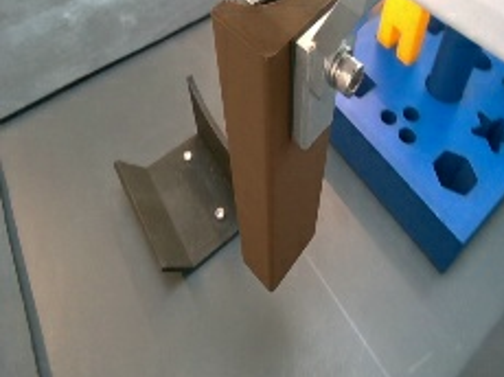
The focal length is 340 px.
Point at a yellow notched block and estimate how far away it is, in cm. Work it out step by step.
Pixel: (404, 23)
Edges: (379, 22), (423, 34)
Size in pixels = sqrt((423 - 379)^2 + (34 - 22)^2) = 46 px
True size: about 5.6 cm
Distance from the camera = focal length * true size / size in pixels = 340 * 5.6 / 46 = 41.4 cm
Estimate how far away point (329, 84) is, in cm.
12.6
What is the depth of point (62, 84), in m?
0.474
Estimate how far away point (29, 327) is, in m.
0.326
